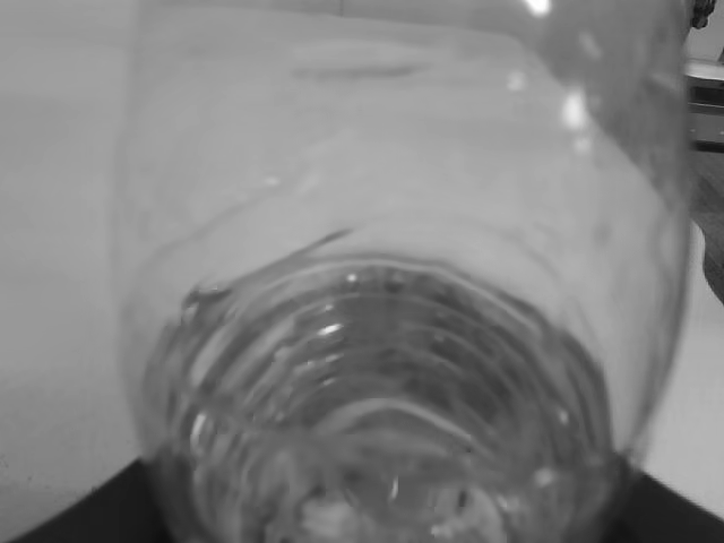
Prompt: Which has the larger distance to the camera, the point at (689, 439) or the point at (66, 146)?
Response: The point at (66, 146)

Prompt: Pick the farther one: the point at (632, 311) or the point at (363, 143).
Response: The point at (363, 143)

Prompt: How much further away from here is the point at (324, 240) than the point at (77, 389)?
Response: About 9 centimeters

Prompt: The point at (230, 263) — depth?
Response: About 25 centimeters

